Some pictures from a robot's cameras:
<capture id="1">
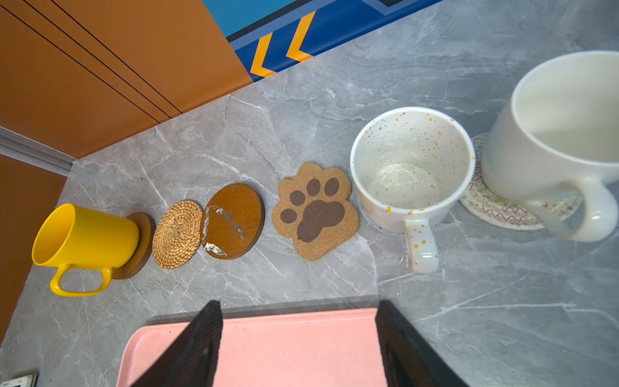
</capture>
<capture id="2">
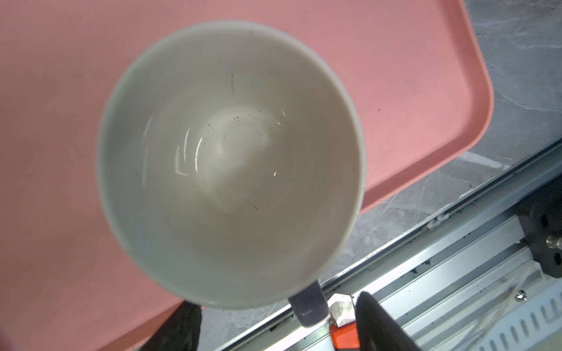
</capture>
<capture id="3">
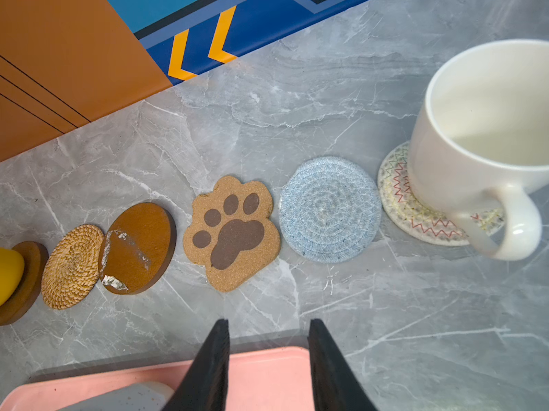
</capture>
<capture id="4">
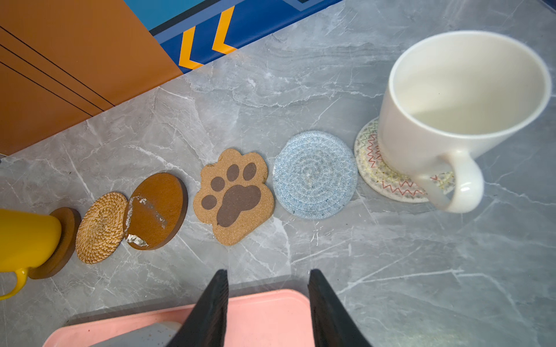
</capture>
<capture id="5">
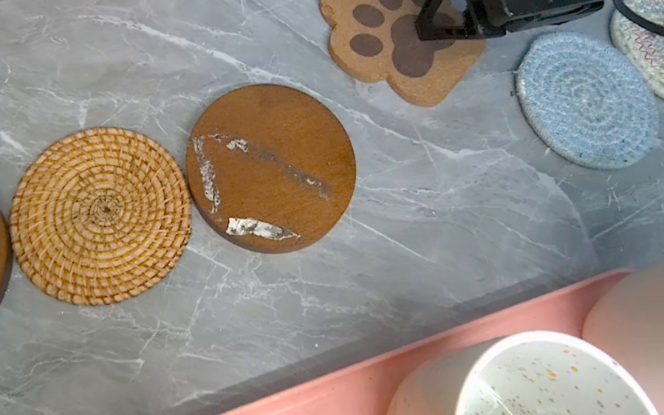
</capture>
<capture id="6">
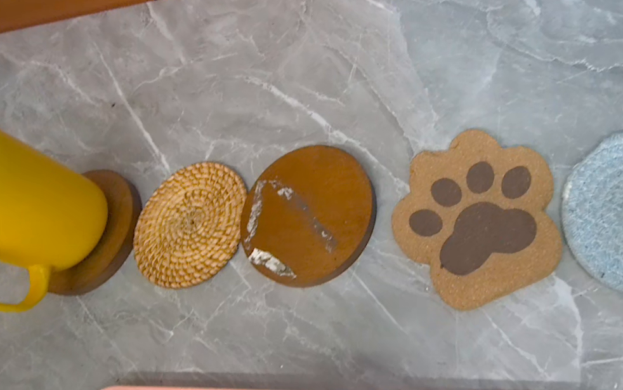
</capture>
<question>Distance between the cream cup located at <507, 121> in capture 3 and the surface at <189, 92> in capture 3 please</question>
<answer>Estimated: 40 centimeters.</answer>
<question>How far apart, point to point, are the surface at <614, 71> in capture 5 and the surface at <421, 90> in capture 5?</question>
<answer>About 16 centimeters apart.</answer>
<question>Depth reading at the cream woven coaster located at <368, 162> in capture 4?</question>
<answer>I'd say 23 centimeters.</answer>
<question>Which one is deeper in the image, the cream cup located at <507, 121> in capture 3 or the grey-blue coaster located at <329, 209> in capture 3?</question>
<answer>Looks like the grey-blue coaster.</answer>
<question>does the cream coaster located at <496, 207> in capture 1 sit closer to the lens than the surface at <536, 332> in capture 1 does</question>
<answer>No.</answer>
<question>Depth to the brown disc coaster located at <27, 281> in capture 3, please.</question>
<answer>Roughly 32 centimeters from the viewpoint.</answer>
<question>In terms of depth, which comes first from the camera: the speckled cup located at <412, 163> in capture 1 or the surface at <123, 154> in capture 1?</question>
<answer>The speckled cup located at <412, 163> in capture 1, by the look of it.</answer>
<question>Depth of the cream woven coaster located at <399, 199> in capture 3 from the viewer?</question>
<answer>22 centimeters from the camera.</answer>
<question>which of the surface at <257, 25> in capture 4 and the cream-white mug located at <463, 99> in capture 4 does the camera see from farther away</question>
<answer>The surface at <257, 25> in capture 4 is the farther one.</answer>
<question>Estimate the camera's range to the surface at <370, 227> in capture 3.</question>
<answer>It's roughly 22 centimeters from the lens.</answer>
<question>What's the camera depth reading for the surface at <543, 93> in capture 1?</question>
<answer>Looks like 17 centimeters.</answer>
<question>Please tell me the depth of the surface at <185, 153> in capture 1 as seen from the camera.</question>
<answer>The camera is 44 centimeters from the surface at <185, 153> in capture 1.</answer>
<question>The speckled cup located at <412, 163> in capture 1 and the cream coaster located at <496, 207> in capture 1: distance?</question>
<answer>Straight line: 9 centimeters.</answer>
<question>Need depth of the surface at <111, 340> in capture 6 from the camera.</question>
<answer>That's 38 centimeters.</answer>
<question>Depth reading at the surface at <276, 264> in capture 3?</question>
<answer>It's 24 centimeters away.</answer>
